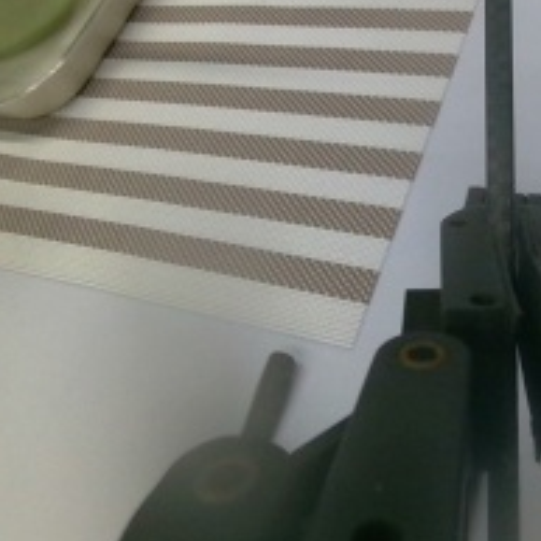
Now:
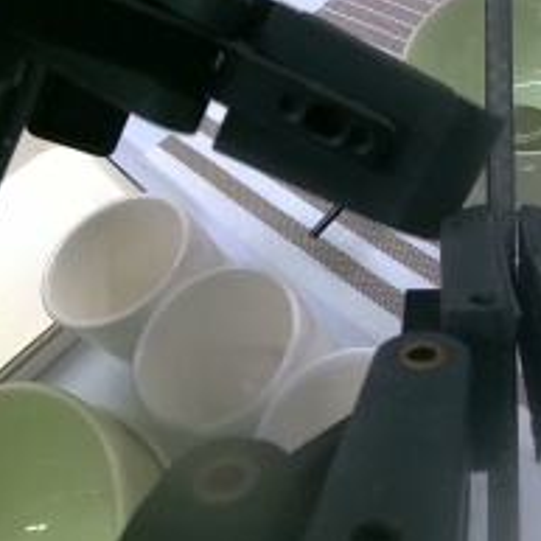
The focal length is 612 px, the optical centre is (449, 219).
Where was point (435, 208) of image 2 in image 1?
moved
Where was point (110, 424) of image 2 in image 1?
out of view
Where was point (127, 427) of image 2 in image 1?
out of view
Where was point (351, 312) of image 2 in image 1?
out of view
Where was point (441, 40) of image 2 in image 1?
out of view
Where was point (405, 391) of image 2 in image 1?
on the gripper
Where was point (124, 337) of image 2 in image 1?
out of view
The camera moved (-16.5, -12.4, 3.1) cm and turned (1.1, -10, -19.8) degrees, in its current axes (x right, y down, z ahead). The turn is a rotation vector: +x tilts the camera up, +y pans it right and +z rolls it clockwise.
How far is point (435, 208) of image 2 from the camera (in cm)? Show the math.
Same point in image 1: it moved, so can't triangulate
Depth by eye: about 7.9 cm
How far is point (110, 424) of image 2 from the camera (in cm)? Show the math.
Same point in image 1: out of view, so can't triangulate
Depth by eye: about 18.3 cm
